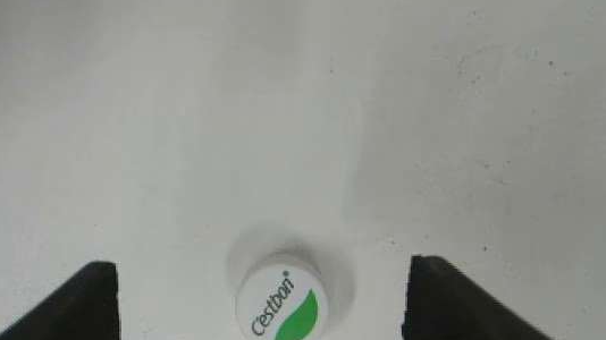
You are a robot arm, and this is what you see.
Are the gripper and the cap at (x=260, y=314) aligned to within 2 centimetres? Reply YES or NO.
NO
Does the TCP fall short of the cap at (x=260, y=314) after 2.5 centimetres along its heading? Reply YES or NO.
YES
